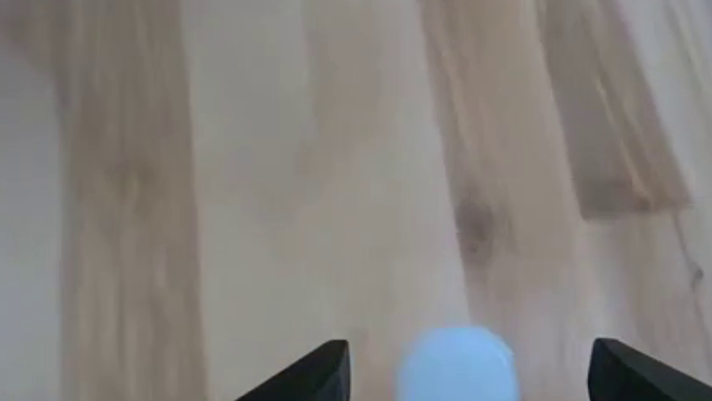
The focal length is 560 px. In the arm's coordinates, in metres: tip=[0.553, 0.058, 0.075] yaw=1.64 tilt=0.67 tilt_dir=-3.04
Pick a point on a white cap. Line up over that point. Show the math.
White cap: pixel (456, 384)
Spot straight below the gripper: (472, 371)
Error right in the image: about -0.004 m
Error up in the image: about -0.003 m
Image right, in the arm's axes = (cos(yaw), sin(yaw)) = (cos(1.64), sin(1.64)) = (-0.069, 0.998)
Image up, in the arm's axes = (-sin(yaw), cos(yaw)) = (-0.998, -0.069)
Move = error right * image right + error up * image up = -0.004 * (-0.069, 0.998) + (-0.003) * (-0.998, -0.069) = (0.003, -0.004) m
New position = tip + move = (0.553, 0.058) + (0.003, -0.004) = (0.556, 0.054) m
Distance to move = sqrt(0.003^2 + (-0.004)^2) = 0.005 m
Lined up to begin with (within 0.02 m)? 0.005 < 0.02, so yes
